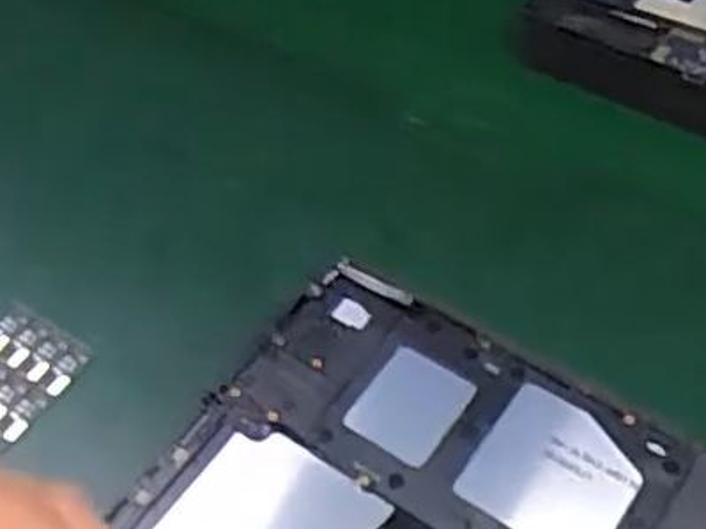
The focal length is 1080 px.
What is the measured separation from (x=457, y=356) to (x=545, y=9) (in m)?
0.163

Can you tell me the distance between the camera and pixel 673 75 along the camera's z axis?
0.391 metres

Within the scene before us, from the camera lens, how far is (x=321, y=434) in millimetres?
312

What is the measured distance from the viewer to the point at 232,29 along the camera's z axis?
47.4 centimetres

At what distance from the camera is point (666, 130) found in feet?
1.292

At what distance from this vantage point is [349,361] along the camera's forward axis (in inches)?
12.84

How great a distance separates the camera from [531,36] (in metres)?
0.417

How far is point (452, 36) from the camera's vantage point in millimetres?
443

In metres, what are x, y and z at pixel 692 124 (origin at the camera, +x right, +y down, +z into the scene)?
(0.123, -0.051, 0.391)

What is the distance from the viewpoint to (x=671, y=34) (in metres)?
0.402

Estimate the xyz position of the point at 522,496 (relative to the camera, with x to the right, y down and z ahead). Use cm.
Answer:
(4.5, 6.2, 29.5)

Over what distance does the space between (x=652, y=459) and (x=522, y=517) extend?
3.9 centimetres

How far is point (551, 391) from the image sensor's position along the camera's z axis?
31.2 centimetres

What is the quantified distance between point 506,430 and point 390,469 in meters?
0.035

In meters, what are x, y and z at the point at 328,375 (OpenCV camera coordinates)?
(-0.008, 0.033, 0.323)

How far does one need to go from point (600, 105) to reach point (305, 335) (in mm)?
150

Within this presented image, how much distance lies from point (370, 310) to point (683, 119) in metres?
0.145
